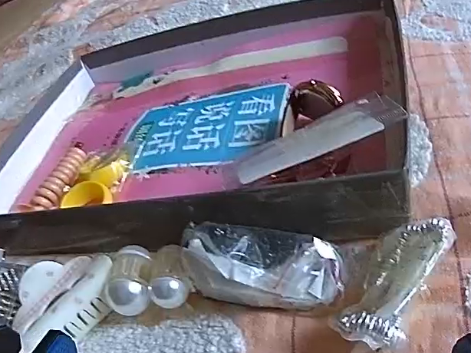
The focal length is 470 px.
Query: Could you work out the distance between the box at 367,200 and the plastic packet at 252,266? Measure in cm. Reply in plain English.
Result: Measured in 3D, the distance from the box at 367,200 to the plastic packet at 252,266 is 5.8 centimetres.
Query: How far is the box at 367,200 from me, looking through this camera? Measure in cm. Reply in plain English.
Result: The camera sees the box at 367,200 at a depth of 20.4 centimetres.
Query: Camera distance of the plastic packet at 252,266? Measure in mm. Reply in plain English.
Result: From where the picture was taken, the plastic packet at 252,266 is about 207 millimetres away.
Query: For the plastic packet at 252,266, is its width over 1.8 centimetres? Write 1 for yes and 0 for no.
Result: 1
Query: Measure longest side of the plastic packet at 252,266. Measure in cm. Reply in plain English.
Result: The overall length of the plastic packet at 252,266 works out to 7.2 centimetres.
